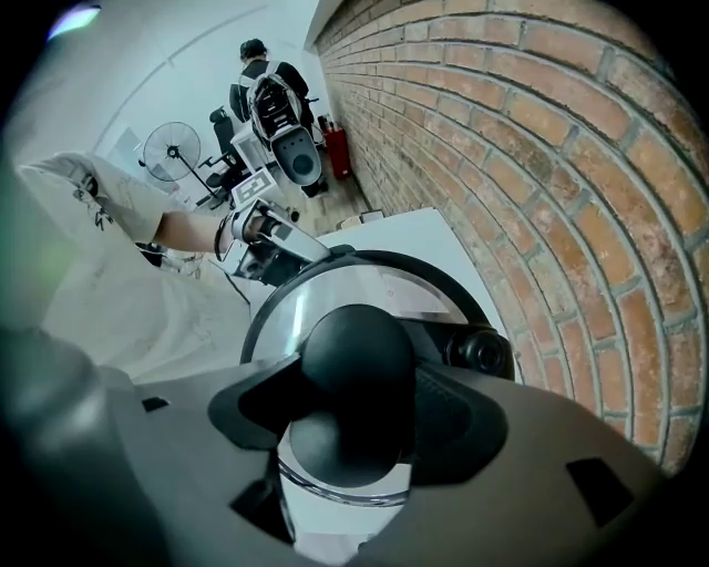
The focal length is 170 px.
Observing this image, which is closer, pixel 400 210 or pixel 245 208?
pixel 245 208

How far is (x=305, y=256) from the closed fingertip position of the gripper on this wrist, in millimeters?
122

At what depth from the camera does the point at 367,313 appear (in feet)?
0.328

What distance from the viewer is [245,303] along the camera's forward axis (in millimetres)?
427

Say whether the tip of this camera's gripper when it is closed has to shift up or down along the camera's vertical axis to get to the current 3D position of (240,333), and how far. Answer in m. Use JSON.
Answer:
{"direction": "down", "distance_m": 0.086}

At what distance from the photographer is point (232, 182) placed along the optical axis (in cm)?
194.4

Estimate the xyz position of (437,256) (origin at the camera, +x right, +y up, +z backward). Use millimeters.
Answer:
(211, 55, -397)

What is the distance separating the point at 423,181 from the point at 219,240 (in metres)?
0.567

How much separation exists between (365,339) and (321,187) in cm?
203.1

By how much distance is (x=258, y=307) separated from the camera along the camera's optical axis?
0.421 metres

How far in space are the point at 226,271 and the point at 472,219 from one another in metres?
0.486

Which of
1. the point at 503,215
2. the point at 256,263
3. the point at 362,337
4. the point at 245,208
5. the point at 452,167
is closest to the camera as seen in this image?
the point at 362,337

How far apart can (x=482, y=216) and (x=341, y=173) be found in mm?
1823

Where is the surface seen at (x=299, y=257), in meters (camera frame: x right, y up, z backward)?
(-0.062, 0.024, -0.190)

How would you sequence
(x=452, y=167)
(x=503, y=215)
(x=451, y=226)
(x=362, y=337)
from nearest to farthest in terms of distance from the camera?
(x=362, y=337)
(x=503, y=215)
(x=452, y=167)
(x=451, y=226)

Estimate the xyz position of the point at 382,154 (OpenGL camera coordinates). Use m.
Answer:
(0.145, 0.612, -0.717)

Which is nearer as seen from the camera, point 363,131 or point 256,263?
point 256,263

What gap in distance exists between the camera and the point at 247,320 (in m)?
0.401

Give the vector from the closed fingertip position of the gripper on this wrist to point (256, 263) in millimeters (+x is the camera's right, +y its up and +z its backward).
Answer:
(-127, 74, -107)

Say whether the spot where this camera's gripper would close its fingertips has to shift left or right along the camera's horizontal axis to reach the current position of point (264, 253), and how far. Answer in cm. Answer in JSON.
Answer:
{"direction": "left", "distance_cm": 11.8}

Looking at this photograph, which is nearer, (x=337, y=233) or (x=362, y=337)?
(x=362, y=337)

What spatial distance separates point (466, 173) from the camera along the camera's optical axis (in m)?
0.291

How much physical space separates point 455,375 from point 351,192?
1.840 m

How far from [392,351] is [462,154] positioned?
16.58 inches

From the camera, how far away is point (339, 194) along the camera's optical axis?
166.5 centimetres

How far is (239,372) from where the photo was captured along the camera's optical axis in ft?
0.228

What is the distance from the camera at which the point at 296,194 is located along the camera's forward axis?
1.825 m
